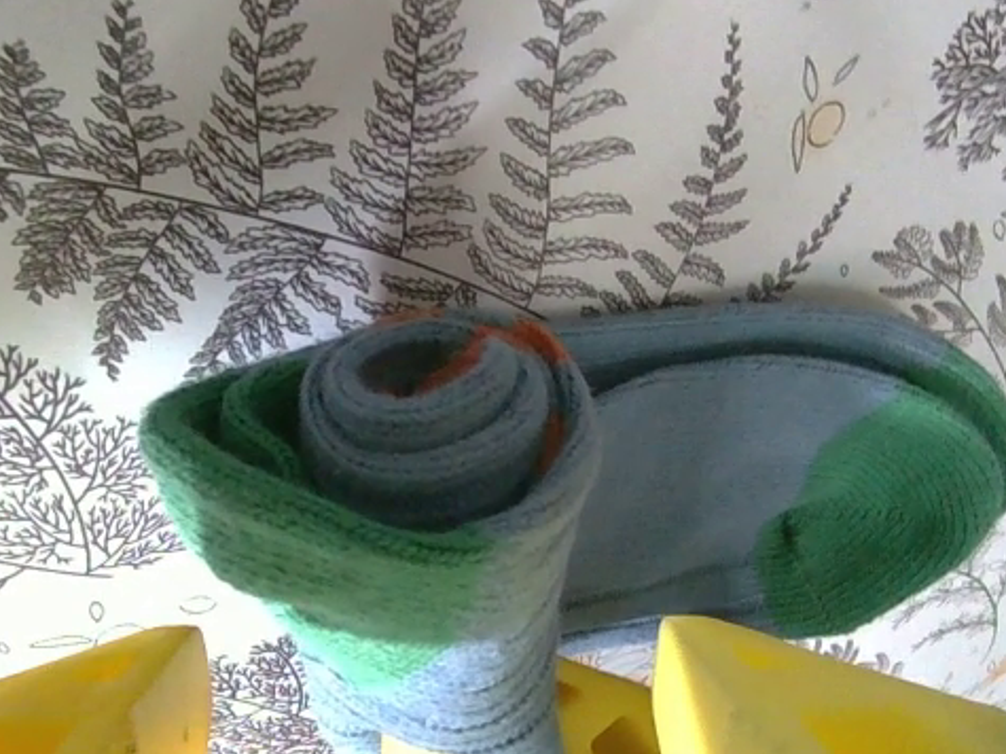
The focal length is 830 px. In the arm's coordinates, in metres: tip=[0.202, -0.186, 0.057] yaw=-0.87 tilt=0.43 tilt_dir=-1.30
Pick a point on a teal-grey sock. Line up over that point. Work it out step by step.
Teal-grey sock: at (435, 426)
Where the gripper would land: (314, 423)
Offset right in the picture ≈ 0.005 m
Offset up in the picture ≈ 0.023 m
Picture right, in the arm's axes = (cos(yaw), sin(yaw)) = (cos(-0.87), sin(-0.87)) = (0.645, -0.764)
Picture up, in the arm's axes = (-sin(yaw), cos(yaw)) = (0.764, 0.645)
Move = offset right × picture right + offset up × picture up = 0.005 × (0.645, -0.764) + 0.023 × (0.764, 0.645) = (0.021, 0.011) m
Goal = tip + move = (0.202, -0.186) + (0.021, 0.011) = (0.223, -0.175) m
Distance to move = √(0.021² + 0.011²) = 0.024 m
Lined up before moving (within 0.02 m)? 0.024 ≥ 0.02, so no
